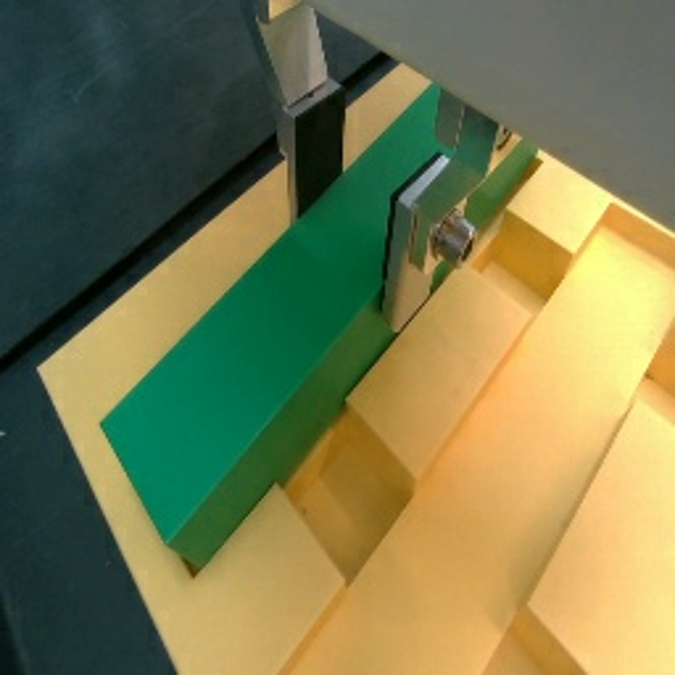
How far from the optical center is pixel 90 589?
7.02 inches

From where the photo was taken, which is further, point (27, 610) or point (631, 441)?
point (27, 610)

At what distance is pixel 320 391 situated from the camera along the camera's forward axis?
0.129 m

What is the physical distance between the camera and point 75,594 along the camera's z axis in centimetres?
17.8

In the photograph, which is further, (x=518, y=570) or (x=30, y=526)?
(x=30, y=526)

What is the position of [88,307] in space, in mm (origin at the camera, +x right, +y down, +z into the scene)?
(-150, -16, 255)

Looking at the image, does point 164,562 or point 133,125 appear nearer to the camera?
point 164,562

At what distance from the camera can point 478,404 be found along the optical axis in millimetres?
155

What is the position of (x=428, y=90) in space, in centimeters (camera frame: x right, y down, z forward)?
(4.1, -7.8, 17.1)

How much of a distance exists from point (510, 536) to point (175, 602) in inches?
4.20

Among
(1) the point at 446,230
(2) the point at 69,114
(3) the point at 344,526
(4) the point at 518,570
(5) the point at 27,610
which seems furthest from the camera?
(2) the point at 69,114

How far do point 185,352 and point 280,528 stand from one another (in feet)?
0.168

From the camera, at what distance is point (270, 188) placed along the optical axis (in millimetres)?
205

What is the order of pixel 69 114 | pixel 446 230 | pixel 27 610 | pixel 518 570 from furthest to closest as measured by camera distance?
pixel 69 114 > pixel 27 610 > pixel 518 570 > pixel 446 230

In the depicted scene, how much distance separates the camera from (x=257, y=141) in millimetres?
298

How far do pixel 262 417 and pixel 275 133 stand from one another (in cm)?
23.4

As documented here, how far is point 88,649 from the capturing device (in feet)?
0.550

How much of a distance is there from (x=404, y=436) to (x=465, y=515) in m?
0.028

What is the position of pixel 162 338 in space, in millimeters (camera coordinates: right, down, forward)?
(-69, -1, 169)

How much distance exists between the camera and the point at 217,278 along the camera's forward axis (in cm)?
18.1

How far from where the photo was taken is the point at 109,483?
0.143 m

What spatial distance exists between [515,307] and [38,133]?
10.42 inches

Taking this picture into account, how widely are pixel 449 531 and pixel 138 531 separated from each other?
10.2 centimetres
